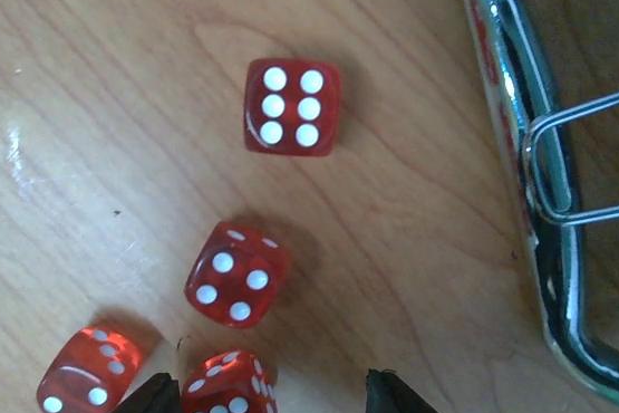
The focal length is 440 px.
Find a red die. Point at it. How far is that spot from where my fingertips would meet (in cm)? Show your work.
Where the fingertips would meet: pixel (273, 395), depth ≈ 9.5 cm
Red die: pixel (291, 107), depth ≈ 7.2 cm
Ahead = object depth − fingertip depth = 7.2 − 9.5 = -2.3 cm
Right of the fingertips ≈ 0.3 cm
Down from the fingertips ≈ -5.6 cm
Distance = √(ahead² + right² + down²) = √((-2.3)² + 0.3² + (-5.6)²) = 6.1 cm
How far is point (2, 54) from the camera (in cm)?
8.6
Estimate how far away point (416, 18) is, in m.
0.082
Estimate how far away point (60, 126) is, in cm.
8.9
